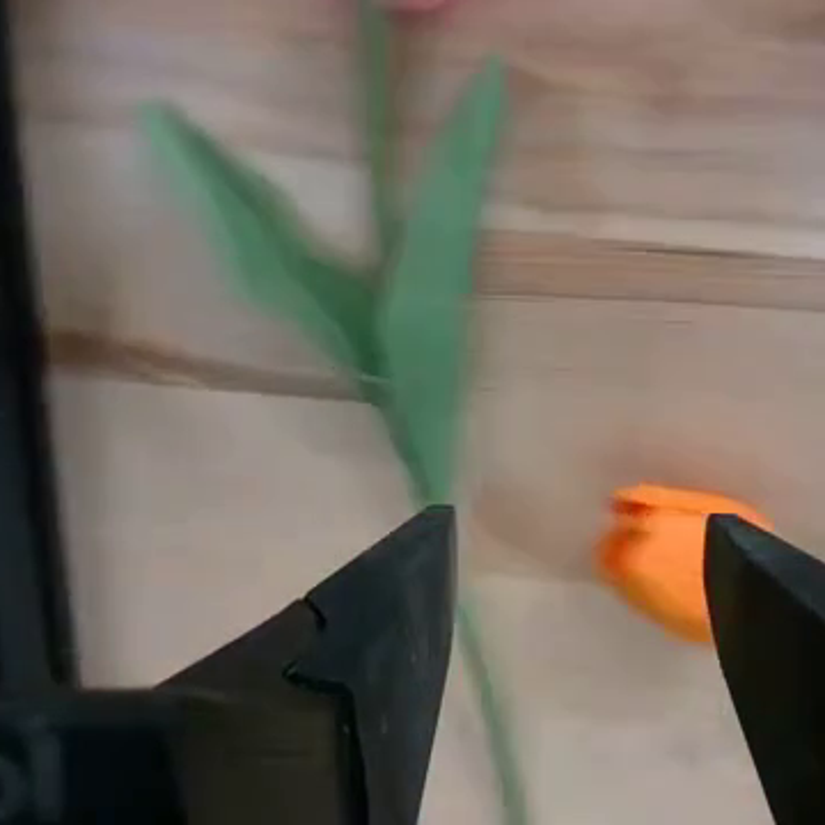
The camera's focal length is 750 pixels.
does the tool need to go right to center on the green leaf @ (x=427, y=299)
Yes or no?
No
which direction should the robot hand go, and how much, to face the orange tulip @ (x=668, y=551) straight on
2.4 centimetres right / 3.5 centimetres down
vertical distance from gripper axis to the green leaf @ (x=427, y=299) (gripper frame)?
2.2 centimetres up
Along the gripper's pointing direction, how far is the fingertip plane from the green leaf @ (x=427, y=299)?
7.6 centimetres
